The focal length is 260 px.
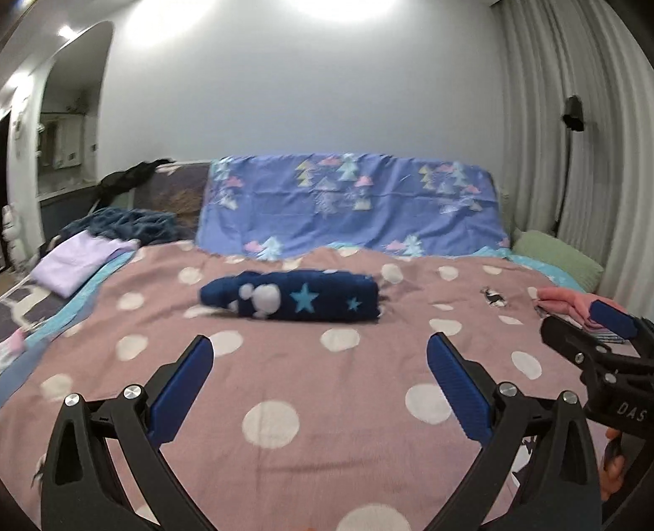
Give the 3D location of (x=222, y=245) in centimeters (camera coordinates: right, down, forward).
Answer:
(-42.1, -7.8, 97.4)

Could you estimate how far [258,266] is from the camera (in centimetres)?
81.2

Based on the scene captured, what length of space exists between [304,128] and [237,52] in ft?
2.176

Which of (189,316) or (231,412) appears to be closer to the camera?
(231,412)

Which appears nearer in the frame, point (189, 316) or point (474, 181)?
point (189, 316)

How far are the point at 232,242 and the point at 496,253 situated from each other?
1.156 m

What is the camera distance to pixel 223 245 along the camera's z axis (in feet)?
3.200

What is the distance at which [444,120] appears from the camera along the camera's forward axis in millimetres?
1216

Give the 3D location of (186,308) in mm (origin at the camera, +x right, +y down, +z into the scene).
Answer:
(-332, 104, 540)

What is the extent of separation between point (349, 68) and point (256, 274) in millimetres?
1259

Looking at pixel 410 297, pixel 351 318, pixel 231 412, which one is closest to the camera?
pixel 231 412

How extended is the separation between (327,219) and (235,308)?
68.2 cm

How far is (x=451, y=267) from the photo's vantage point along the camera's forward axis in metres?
0.792

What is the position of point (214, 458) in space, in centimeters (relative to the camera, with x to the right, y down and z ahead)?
(-12.2, 21.3, 20.4)

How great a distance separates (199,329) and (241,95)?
1262 millimetres

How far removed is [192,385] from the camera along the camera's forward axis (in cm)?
8.5

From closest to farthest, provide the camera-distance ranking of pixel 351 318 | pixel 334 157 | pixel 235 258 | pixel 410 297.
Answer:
pixel 351 318, pixel 410 297, pixel 235 258, pixel 334 157

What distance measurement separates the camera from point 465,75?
3.646 feet

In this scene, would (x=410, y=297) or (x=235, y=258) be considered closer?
(x=410, y=297)

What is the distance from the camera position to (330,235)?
3.596 feet

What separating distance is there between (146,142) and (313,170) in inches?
42.38

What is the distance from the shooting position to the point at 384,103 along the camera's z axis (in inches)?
46.29

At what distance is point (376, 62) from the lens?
3.583 ft
